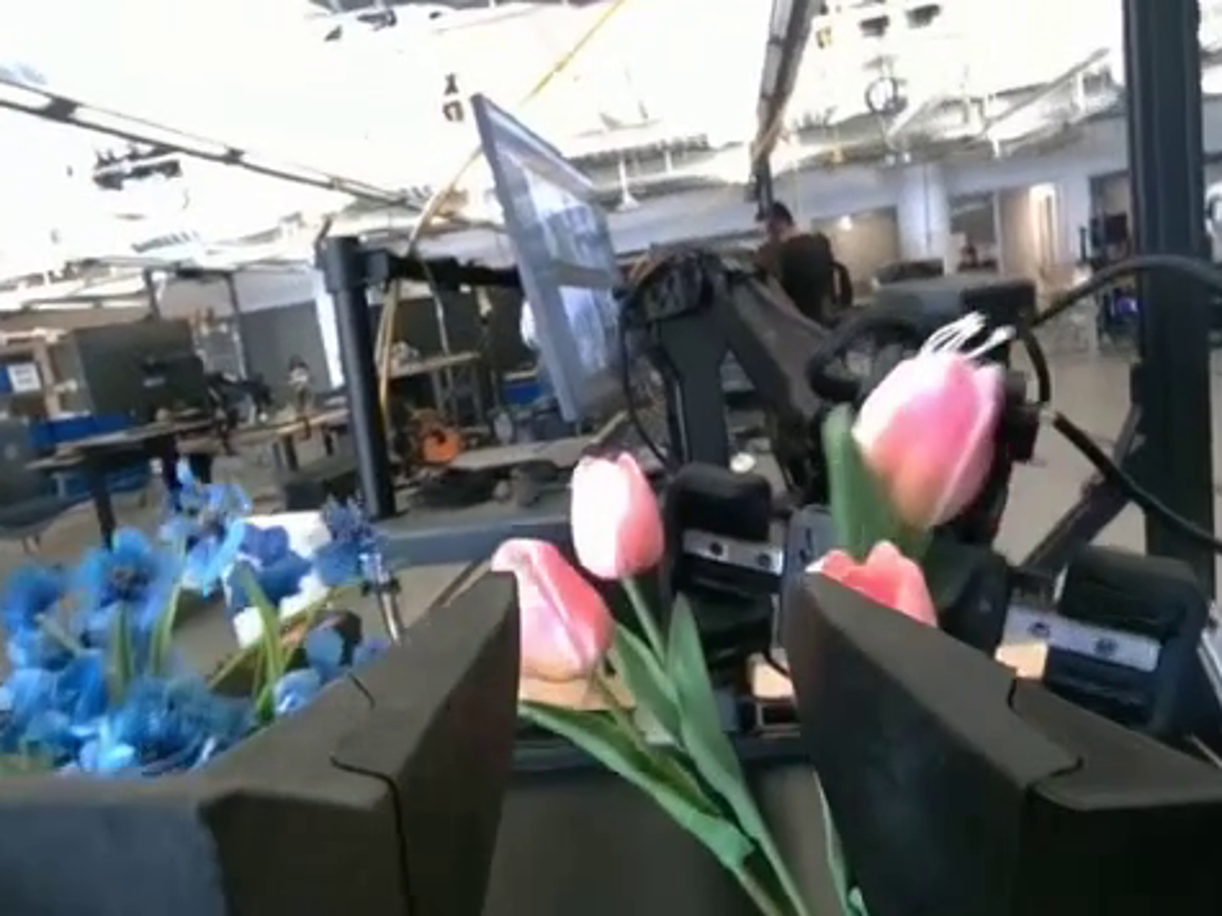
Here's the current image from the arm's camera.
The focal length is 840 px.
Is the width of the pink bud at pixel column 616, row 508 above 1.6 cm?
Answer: yes
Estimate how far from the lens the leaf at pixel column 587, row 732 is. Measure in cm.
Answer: Estimated at 27.3 cm.
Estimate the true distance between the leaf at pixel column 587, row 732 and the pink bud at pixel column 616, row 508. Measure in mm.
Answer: The distance is about 78 mm.
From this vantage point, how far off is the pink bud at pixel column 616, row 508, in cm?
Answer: Looks like 30.3 cm.
